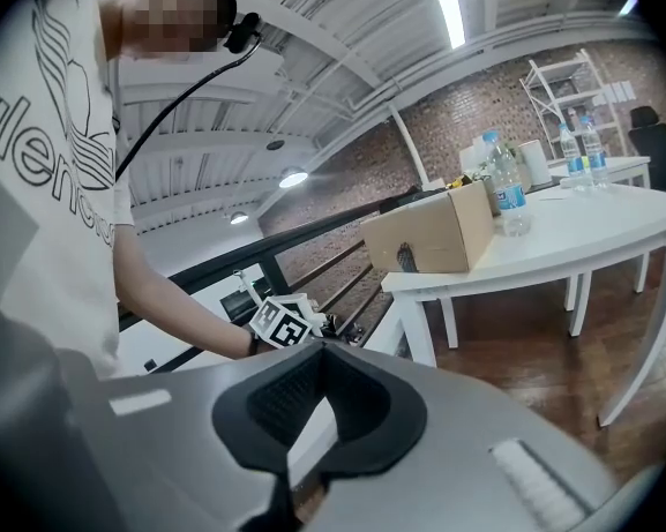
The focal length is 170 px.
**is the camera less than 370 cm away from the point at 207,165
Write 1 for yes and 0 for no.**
1

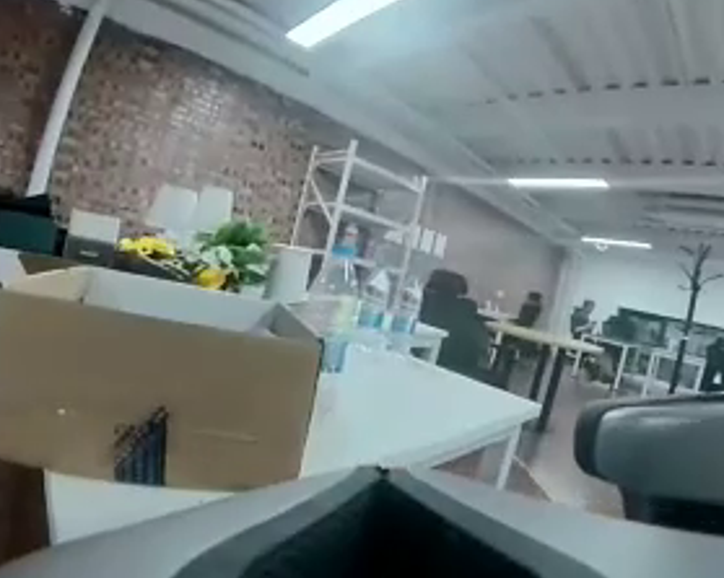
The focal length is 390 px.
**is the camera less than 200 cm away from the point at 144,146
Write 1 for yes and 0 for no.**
0

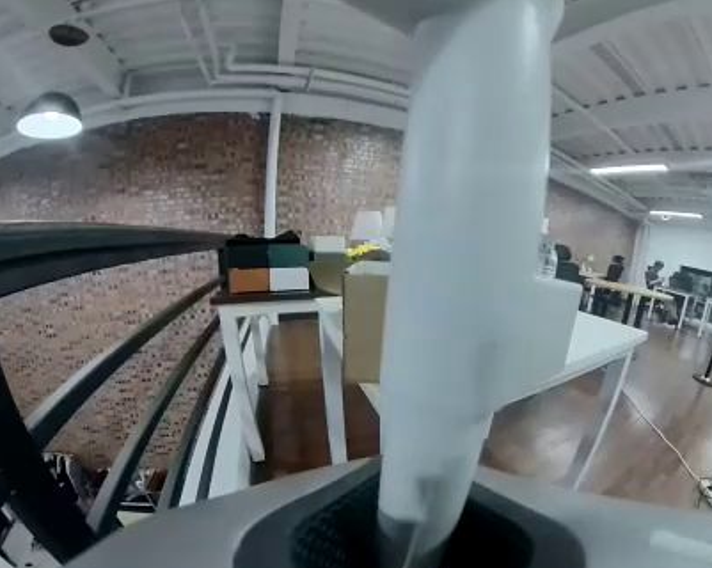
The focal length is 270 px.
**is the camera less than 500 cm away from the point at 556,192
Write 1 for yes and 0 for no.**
1

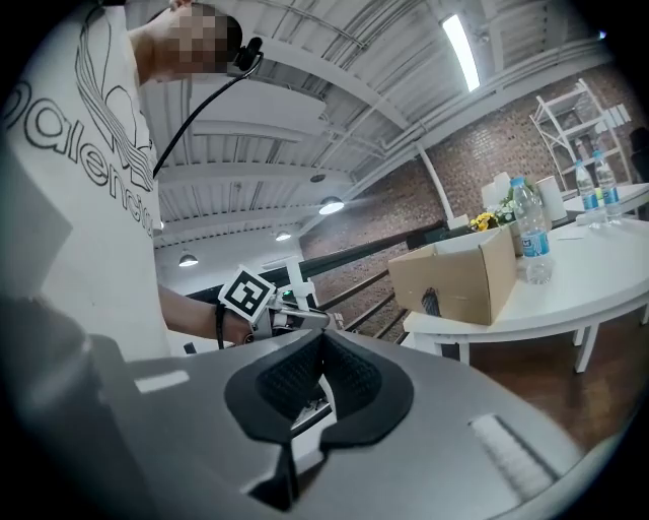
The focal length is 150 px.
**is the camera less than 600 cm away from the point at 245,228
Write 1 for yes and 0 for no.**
1

